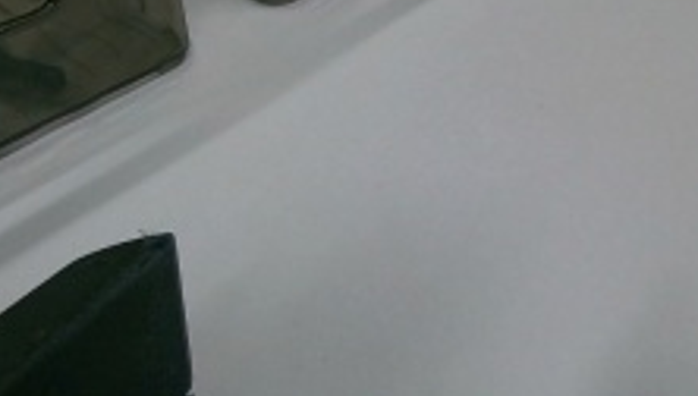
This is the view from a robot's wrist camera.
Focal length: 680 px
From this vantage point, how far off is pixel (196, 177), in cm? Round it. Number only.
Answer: 18
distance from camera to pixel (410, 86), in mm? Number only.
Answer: 209
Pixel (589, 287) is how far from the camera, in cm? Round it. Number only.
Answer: 16
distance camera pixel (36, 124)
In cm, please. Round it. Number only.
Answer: 19
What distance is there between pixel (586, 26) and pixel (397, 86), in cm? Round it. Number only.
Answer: 8
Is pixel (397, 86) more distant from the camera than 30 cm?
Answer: nope
